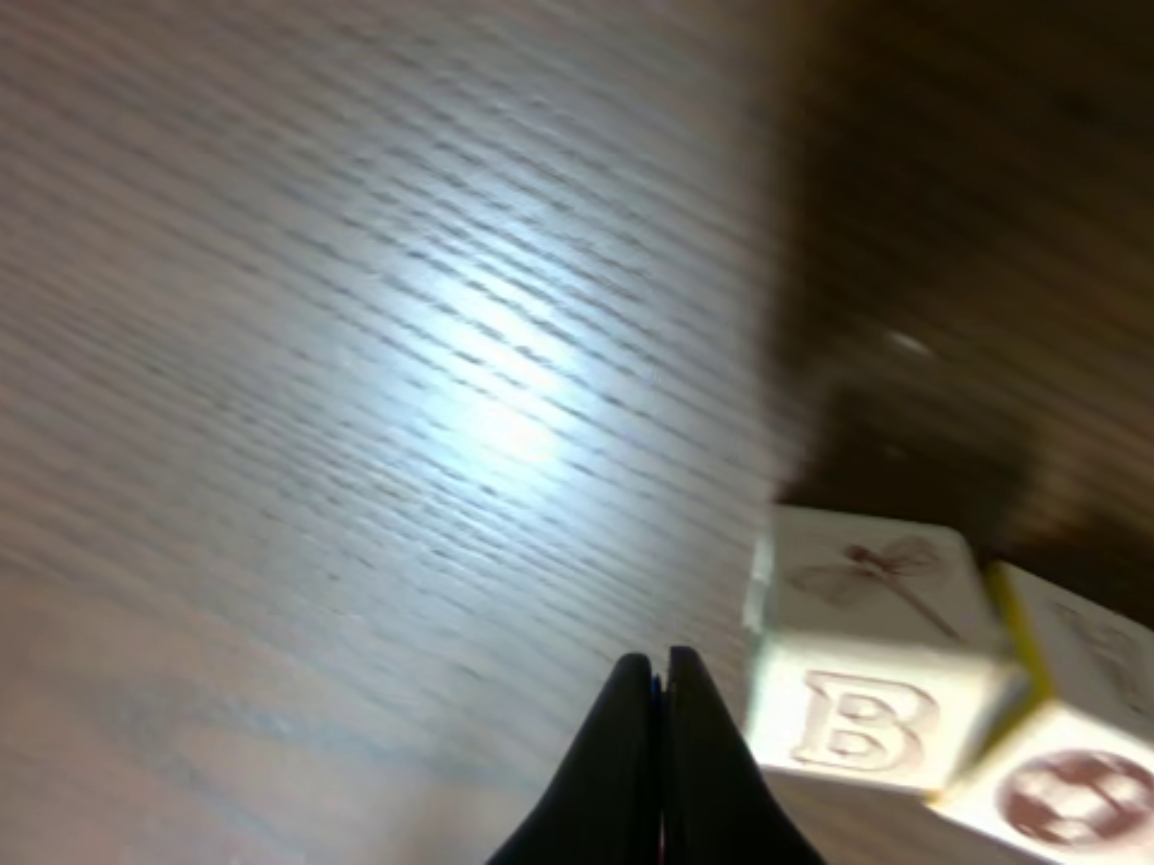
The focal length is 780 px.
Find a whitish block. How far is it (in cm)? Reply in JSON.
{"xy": [883, 671], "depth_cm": 10.3}
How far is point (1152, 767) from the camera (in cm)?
10.5
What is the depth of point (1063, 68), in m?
0.093
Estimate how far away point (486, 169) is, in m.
0.108
